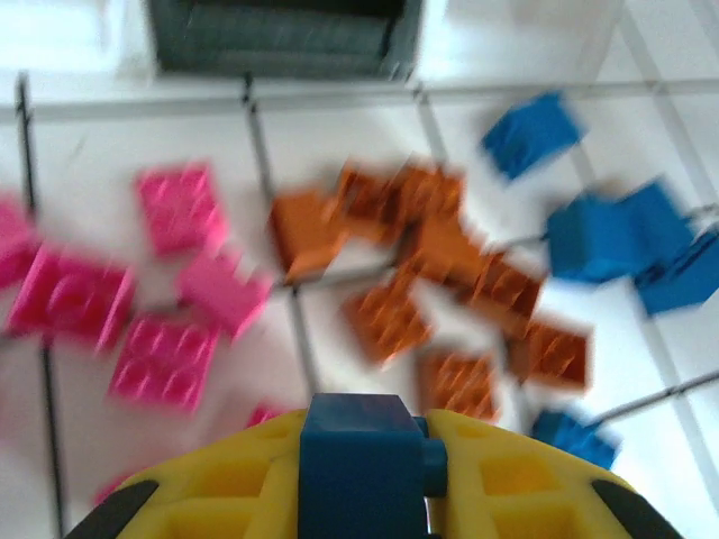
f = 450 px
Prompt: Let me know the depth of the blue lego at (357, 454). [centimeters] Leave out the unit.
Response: 7.1

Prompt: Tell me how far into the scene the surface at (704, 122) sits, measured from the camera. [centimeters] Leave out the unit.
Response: 33.0

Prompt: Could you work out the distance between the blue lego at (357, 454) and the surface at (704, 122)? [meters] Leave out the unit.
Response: 0.393

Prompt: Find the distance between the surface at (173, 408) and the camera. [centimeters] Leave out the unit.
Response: 17.7

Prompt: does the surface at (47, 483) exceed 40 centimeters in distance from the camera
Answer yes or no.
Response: no

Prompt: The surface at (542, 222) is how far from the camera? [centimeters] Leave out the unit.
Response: 25.8

